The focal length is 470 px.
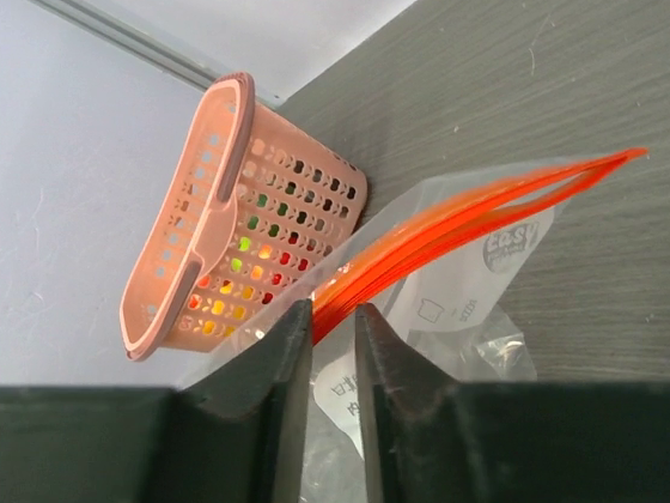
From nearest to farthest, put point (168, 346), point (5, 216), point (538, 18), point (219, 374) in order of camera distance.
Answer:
1. point (219, 374)
2. point (538, 18)
3. point (168, 346)
4. point (5, 216)

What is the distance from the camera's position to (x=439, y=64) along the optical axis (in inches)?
19.40

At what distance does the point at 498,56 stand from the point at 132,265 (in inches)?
23.74

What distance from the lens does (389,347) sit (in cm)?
10.2

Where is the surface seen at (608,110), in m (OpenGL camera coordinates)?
(0.184, 0.095, -0.313)

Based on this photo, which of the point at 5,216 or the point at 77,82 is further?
the point at 77,82

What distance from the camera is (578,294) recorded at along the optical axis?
289 millimetres

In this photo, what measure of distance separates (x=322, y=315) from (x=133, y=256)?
2.235 ft

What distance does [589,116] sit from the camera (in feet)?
1.062

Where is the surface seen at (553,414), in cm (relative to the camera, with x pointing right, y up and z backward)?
(1.5, -1.2, -3.3)

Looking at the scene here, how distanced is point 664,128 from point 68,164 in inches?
29.26

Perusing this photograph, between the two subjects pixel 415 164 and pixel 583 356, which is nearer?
pixel 583 356

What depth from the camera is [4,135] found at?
669mm

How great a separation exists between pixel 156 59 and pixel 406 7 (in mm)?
429

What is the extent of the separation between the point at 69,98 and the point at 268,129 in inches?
18.44

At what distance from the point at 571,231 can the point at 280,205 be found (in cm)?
26.0

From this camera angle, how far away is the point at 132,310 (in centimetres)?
53.6

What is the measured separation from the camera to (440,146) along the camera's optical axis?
44.6 cm

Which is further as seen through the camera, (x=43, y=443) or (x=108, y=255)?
(x=108, y=255)

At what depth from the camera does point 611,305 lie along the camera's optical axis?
10.64 inches

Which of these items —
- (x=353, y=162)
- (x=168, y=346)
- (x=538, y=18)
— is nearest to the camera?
(x=538, y=18)

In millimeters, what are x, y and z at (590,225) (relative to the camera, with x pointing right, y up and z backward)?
(163, 16, -297)

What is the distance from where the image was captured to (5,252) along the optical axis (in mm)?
655
